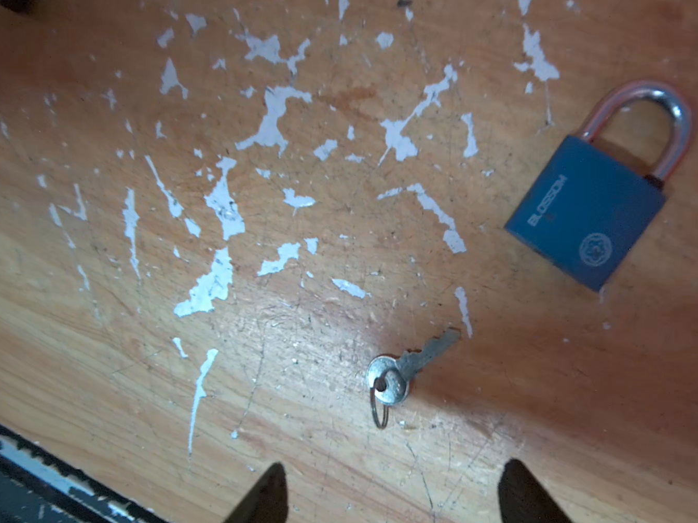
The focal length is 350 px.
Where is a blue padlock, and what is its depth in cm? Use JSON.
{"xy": [583, 215], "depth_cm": 11.4}
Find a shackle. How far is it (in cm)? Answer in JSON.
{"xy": [659, 92], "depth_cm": 11.3}
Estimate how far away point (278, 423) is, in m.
0.16
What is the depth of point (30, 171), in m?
0.17
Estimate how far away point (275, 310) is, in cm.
15.2
